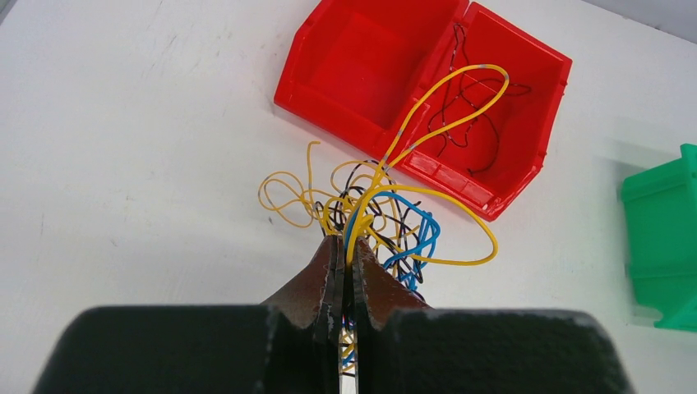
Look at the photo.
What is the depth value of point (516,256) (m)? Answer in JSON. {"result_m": 0.367}
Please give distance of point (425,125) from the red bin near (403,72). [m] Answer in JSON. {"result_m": 0.068}
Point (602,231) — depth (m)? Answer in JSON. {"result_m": 0.398}
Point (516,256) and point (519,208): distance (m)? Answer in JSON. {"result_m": 0.054}
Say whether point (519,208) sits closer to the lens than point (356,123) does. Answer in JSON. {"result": false}
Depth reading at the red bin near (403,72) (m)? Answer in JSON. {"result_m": 0.401}
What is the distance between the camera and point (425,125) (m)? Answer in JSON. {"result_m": 0.386}
